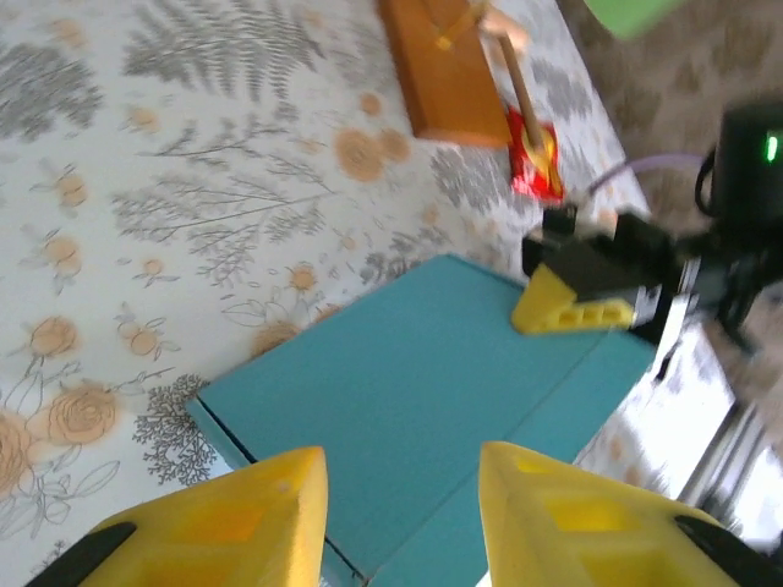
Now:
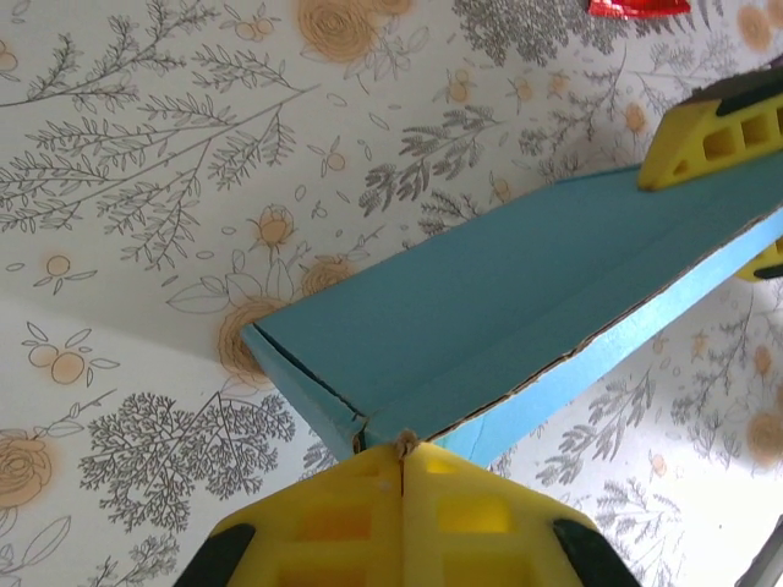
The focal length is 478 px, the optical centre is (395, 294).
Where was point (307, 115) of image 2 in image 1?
[334, 208]
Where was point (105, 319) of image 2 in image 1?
[177, 314]
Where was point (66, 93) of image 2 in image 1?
[184, 156]
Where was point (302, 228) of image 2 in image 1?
[321, 282]
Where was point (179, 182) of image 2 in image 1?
[245, 231]
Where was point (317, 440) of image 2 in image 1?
hidden
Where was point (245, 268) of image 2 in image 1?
[279, 300]
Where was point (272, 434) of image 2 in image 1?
hidden
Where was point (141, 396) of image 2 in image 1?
[191, 377]
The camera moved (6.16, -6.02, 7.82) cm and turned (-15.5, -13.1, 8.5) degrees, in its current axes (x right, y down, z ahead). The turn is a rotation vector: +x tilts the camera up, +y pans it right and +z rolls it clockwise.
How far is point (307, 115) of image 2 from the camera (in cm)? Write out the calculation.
In image 1: (334, 208)
Lens distortion: small
Without the rotation = (334, 208) rotated by (15.5, 13.1, -8.5) degrees = (420, 68)
Parallax in x = 420 − 307 = 113 px
Pixels from centre = 420 − 395 = 25 px
Depth = (focal length × move right − pixels from centre × move ahead) ÷ parallax = (478 × 6.16 − 25 × 7.82) ÷ 113 = (2944.48 − 195.5) ÷ 113 = 2748.98 ÷ 113 = 24.3 cm
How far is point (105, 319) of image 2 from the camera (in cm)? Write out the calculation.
In image 1: (177, 314)
Lens distortion: small
Without the rotation = (177, 314) rotated by (15.5, 13.1, -8.5) degrees = (292, 209)
Parallax in x = 292 − 105 = 187 px
Pixels from centre = 292 − 395 = -103 px
Depth = (focal length × move right − pixels from centre × move ahead) ÷ parallax = (478 × 6.16 − (-103) × 7.82) ÷ 187 = (2944.48 − (-805.46)) ÷ 187 = 3749.94 ÷ 187 = 20.1 cm
